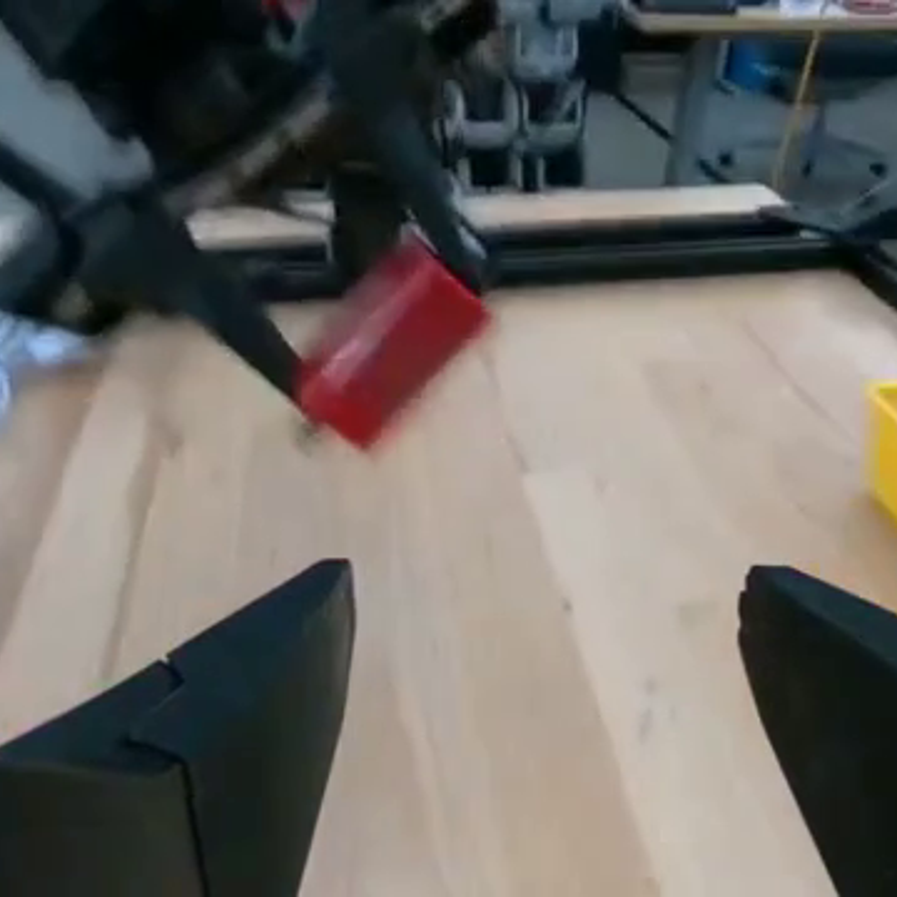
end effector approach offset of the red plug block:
12.2 cm
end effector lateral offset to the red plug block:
left: 2.7 cm
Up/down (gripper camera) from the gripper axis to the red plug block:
up
